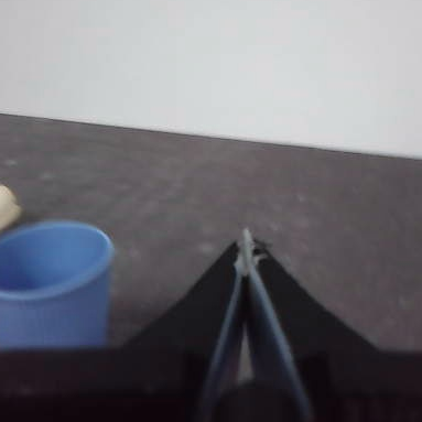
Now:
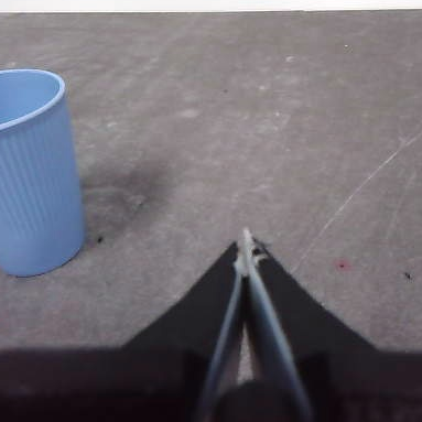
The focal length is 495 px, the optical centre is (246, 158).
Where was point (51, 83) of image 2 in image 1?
[99, 242]
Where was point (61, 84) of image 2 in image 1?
[108, 243]
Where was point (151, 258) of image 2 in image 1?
hidden
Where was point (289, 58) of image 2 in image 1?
[301, 198]
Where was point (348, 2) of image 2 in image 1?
[358, 145]
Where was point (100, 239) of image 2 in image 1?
hidden
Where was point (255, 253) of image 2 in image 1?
on the gripper
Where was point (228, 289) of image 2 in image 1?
on the gripper
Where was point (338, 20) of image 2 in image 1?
[348, 161]
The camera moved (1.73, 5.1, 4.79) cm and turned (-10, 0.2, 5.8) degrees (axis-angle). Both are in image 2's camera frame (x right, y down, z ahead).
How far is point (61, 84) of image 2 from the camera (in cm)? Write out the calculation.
Match in image 1: (108, 243)
Lens distortion: small
Without the rotation = (108, 243) rotated by (10, -0.2, -5.8) degrees = (113, 169)
Shift in y = 169 - 84 = 85 px
Pixels from centre = 169 - 158 = 11 px
Depth = (focal length · move down - pixels from centre · move ahead) / shift = (495 · 5.1 - 11 · 4.79) / 85 = (2524.5 - 52.69) / 85 = 2471.81 / 85 = 29.1 cm
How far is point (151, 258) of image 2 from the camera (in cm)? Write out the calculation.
Match in image 1: hidden, so can't triangulate
Depth by eye ≈ 31.5 cm
